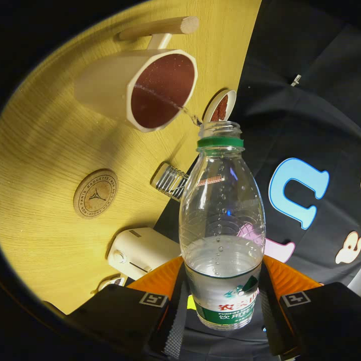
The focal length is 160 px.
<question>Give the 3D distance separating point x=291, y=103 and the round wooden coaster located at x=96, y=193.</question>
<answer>1016 mm</answer>
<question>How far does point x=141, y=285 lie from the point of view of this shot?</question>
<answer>89 mm</answer>
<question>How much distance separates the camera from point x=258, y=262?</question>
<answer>89 mm</answer>
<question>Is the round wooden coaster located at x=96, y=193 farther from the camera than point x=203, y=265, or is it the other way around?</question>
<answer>the round wooden coaster located at x=96, y=193</answer>
